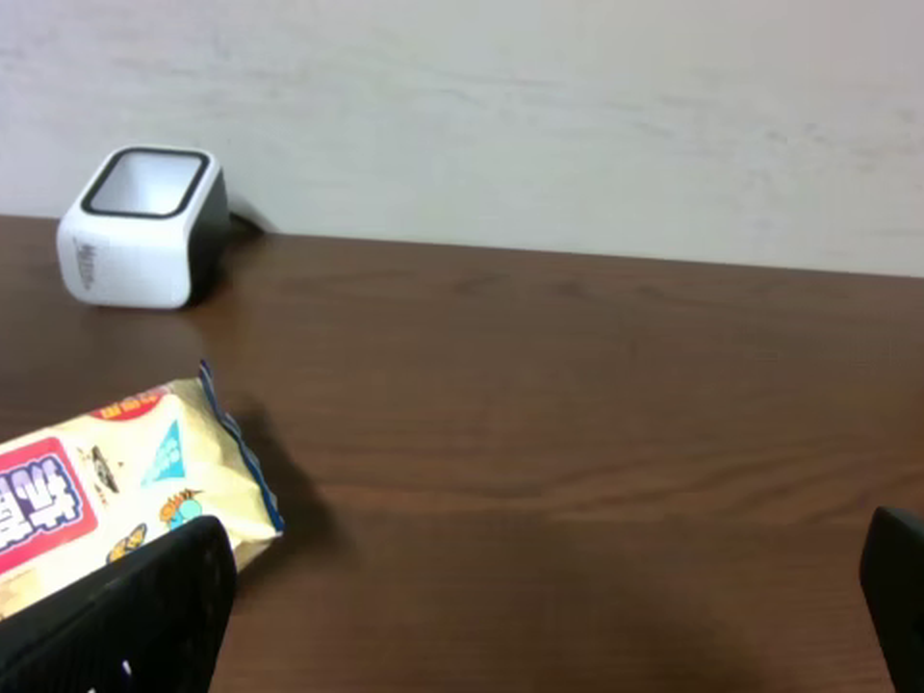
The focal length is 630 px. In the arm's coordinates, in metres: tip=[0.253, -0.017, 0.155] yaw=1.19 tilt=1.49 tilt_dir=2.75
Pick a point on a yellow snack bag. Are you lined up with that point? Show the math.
Yellow snack bag: pixel (54, 501)
Spot straight below the gripper: below the picture
Error right in the picture ~ -0.171 m
Error up in the picture ~ 0.105 m
Picture right, in the arm's axes = (cos(yaw), sin(yaw)) = (cos(1.19), sin(1.19)) = (0.372, 0.928)
Picture up, in the arm's axes = (-sin(yaw), cos(yaw)) = (-0.928, 0.372)
Move = error right * picture right + error up * picture up = -0.171 * (0.372, 0.928) + 0.105 * (-0.928, 0.372) = (-0.161, -0.120) m
Target = tip + move = (0.253, -0.017) + (-0.161, -0.120) = (0.092, -0.137) m
Distance to move = sqrt((-0.161)**2 + (-0.120)**2) = 0.201 m
Lined up (within 0.02 m)? 0.201 >= 0.02, so no
